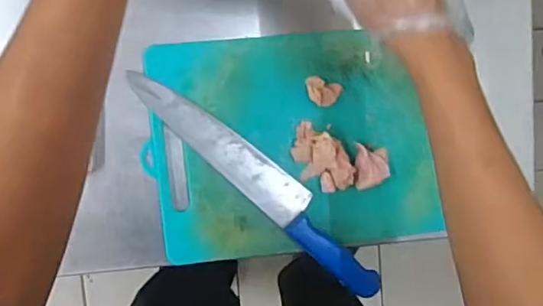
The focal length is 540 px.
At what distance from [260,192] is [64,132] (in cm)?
33.6

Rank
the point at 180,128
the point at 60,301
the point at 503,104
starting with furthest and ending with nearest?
1. the point at 60,301
2. the point at 503,104
3. the point at 180,128

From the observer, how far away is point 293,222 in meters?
0.621

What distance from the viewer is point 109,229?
2.034ft

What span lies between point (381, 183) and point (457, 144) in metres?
0.217

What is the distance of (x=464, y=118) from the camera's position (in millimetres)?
412

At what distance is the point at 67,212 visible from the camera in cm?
32.9

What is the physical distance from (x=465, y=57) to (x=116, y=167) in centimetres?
38.7

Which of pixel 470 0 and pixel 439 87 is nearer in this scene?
pixel 439 87

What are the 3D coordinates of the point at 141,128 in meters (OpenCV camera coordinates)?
(-0.145, -0.028, 0.601)

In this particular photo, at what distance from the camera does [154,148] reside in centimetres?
60.5

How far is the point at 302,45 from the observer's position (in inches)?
23.98

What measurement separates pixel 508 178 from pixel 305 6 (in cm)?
35.3

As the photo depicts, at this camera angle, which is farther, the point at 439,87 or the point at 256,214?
the point at 256,214

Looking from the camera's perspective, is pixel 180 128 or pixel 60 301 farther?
pixel 60 301

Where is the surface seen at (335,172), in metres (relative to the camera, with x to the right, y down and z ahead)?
(0.073, 0.022, 0.613)

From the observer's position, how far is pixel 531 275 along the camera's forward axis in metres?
0.376

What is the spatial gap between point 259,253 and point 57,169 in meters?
0.354

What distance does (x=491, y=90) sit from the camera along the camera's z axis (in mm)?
708

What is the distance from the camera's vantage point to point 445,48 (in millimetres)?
412

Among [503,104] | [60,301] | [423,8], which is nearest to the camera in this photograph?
[423,8]

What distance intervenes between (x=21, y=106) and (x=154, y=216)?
342 millimetres

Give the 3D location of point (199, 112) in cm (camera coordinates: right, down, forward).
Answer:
(-8.0, -4.5, 60.4)
